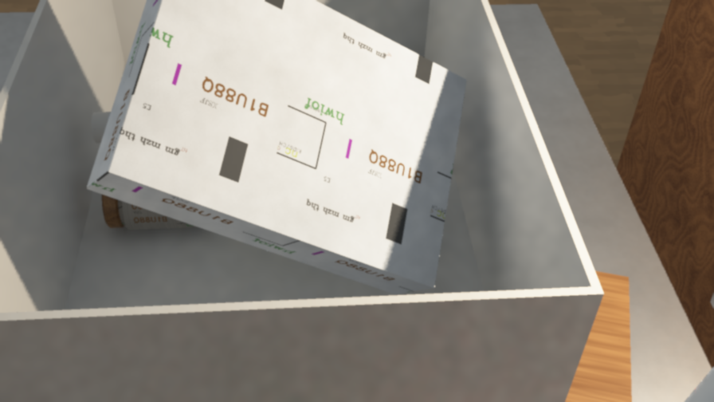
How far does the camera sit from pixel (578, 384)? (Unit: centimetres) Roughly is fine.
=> around 68 centimetres
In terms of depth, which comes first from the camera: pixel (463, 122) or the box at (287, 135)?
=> the box at (287, 135)
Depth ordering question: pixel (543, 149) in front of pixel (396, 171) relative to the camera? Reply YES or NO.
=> YES
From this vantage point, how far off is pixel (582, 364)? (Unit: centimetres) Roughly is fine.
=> around 70 centimetres
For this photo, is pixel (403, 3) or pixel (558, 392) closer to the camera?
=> pixel (558, 392)
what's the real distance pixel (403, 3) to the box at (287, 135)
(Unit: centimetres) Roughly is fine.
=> around 45 centimetres
